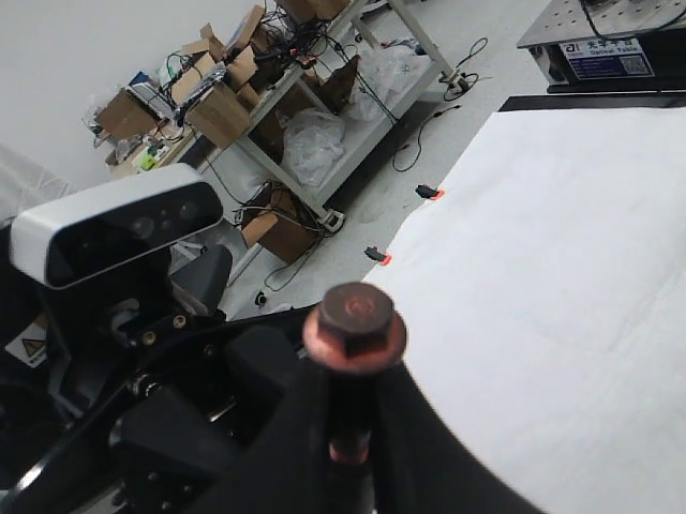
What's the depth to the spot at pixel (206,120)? The depth is 2.137 m.
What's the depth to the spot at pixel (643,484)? The depth is 0.378 m.
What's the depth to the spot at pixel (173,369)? The depth is 0.156 m.
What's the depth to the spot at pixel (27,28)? The depth is 3.290 m.
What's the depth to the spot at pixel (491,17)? The depth is 2.892 m.
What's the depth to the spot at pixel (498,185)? The depth is 0.706 m.
